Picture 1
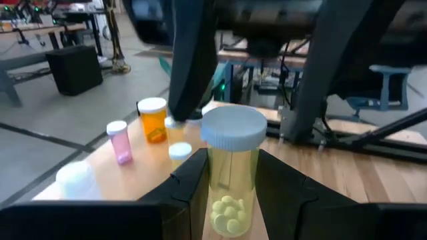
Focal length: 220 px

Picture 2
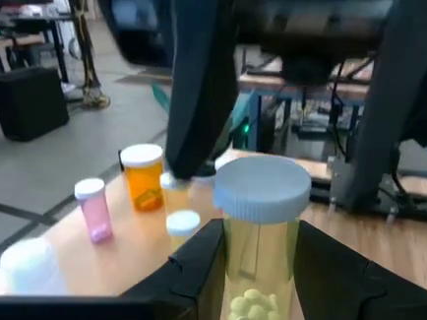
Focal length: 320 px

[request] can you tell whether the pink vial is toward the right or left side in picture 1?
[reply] Left
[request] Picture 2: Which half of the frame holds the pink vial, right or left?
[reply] Left
